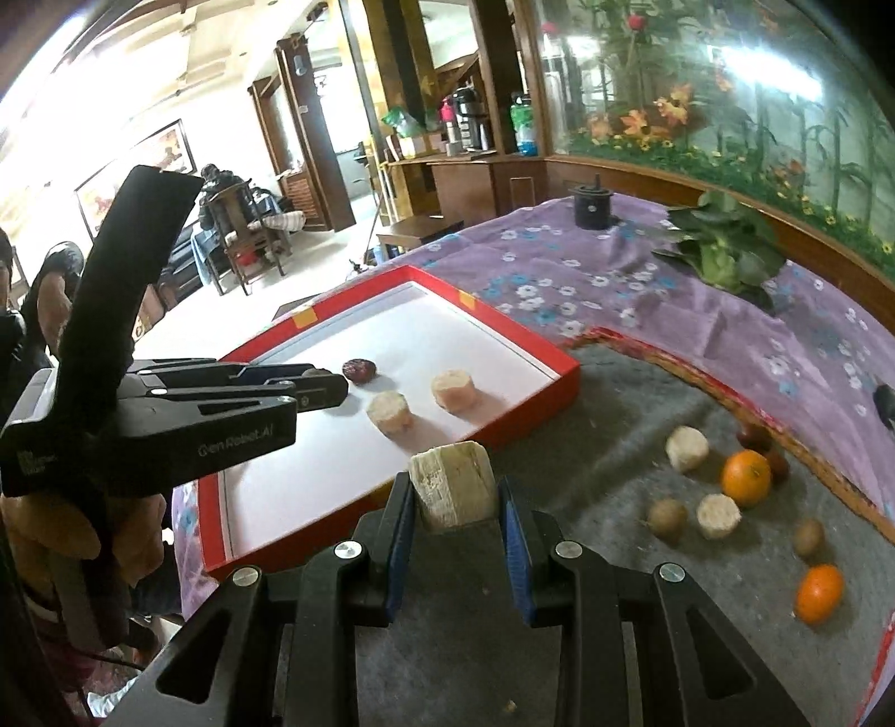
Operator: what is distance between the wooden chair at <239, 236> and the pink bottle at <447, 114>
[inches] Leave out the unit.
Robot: 79.1
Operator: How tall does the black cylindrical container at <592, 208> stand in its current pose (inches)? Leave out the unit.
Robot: 2.3
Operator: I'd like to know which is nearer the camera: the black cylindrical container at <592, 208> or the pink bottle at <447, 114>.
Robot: black cylindrical container
